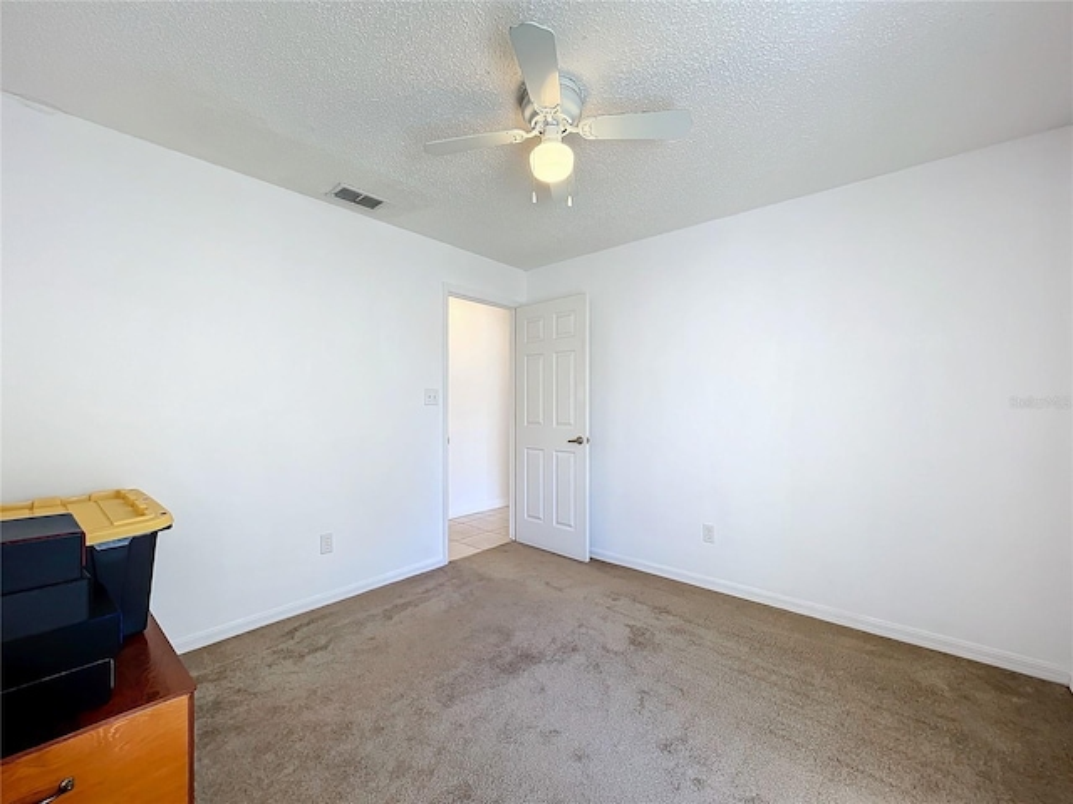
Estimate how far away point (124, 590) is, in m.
1.387
